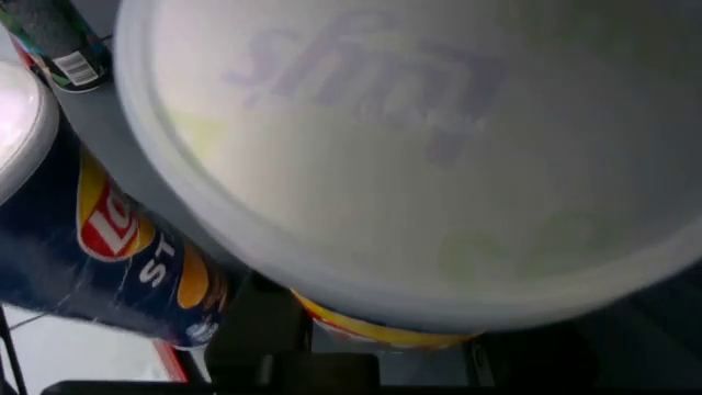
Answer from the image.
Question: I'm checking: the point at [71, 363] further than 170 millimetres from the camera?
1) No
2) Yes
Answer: 2

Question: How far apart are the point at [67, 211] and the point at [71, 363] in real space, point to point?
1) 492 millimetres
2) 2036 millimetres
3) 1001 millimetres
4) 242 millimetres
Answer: 4

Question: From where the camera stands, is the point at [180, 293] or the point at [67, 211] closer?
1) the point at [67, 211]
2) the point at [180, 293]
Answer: 1

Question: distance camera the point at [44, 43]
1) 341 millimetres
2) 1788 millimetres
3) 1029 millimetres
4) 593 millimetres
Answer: 1

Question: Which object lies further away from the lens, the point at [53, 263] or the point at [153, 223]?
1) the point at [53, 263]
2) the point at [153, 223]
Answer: 2

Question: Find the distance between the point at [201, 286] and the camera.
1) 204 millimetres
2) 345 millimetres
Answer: 1

